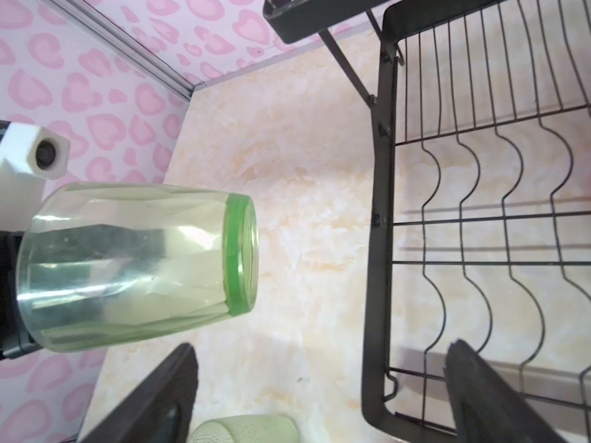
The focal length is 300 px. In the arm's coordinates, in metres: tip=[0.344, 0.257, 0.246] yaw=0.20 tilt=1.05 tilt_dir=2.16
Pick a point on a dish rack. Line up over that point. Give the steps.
Dish rack: at (523, 47)
Going straight down, the gripper lands at: (458, 352)
Offset right in the picture ≈ 0.122 m
Offset up in the picture ≈ 0.270 m
Picture right, in the arm's axes = (cos(yaw), sin(yaw)) = (cos(0.20), sin(0.20)) = (0.980, 0.199)
Picture up, in the arm's axes = (-sin(yaw), cos(yaw)) = (-0.199, 0.980)
Move = offset right × picture right + offset up × picture up = 0.122 × (0.980, 0.199) + 0.270 × (-0.199, 0.980) = (0.066, 0.289) m
Goal = tip + move = (0.344, 0.257) + (0.066, 0.289) = (0.410, 0.546) m
Distance to move = √(0.066² + 0.289²) = 0.296 m
Lined up already (within 0.02 m)? 0.296 ≥ 0.02, so no
